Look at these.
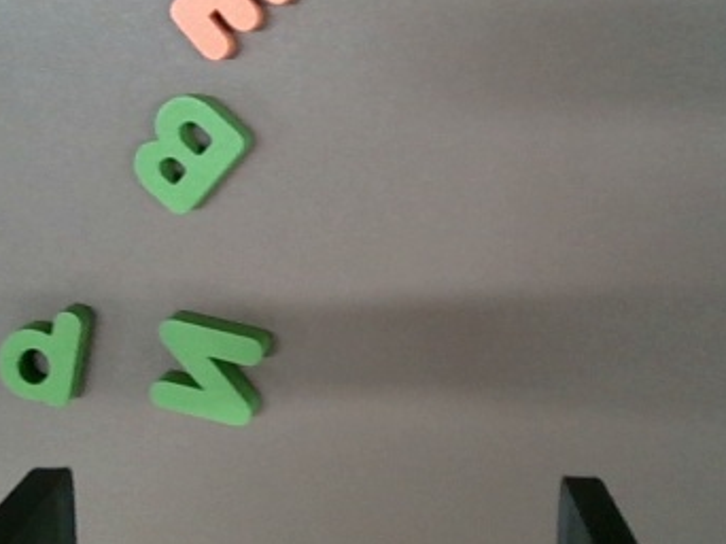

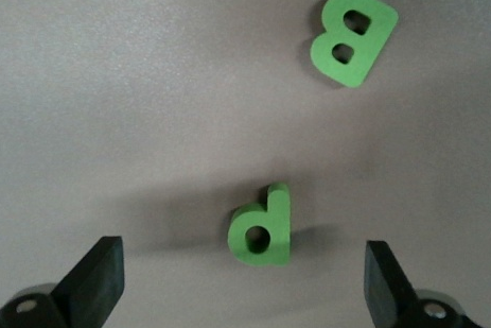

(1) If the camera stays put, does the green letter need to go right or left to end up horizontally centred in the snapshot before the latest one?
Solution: Right.
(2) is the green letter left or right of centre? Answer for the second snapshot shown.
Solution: Right.
